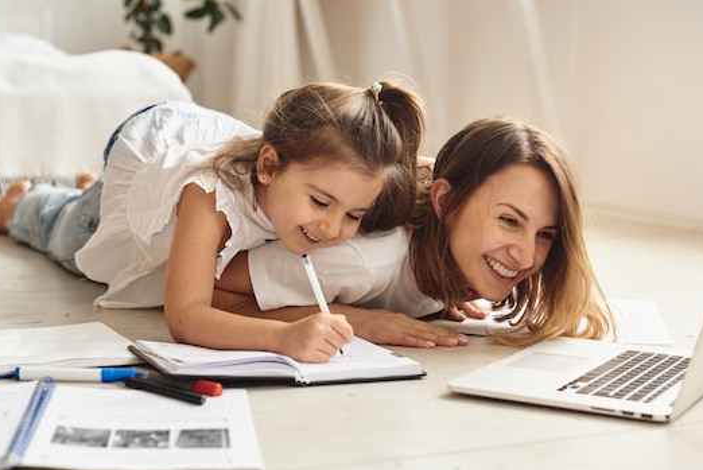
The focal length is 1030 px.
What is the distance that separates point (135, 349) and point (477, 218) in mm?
491

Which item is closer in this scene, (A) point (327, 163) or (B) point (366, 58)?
(A) point (327, 163)

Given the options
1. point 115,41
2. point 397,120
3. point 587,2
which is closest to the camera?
point 397,120

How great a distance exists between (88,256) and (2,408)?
2.58 feet

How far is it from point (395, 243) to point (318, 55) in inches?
107

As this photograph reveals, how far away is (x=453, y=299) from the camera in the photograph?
1.47 m

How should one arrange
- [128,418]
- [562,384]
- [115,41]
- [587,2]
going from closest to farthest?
[128,418] → [562,384] → [587,2] → [115,41]

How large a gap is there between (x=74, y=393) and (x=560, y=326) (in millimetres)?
681

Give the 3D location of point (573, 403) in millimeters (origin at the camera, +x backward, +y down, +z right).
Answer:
(-1073, 176, 232)

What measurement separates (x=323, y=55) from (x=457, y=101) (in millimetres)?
676

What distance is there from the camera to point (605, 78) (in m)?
3.02

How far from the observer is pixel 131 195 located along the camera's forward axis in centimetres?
160

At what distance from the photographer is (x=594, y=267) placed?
7.01 ft

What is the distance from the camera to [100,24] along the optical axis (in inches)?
191

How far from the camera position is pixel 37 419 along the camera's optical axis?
93 cm

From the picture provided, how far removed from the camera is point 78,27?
482cm

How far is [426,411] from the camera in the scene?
1.08 metres

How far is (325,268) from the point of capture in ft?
4.60

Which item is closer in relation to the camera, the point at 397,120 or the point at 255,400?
the point at 255,400

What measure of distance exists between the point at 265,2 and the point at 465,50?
1.07m

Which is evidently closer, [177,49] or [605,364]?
[605,364]

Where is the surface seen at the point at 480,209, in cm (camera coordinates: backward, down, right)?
(-140, -3, 18)

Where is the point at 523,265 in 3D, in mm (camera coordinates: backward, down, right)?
(-1376, 42, 231)
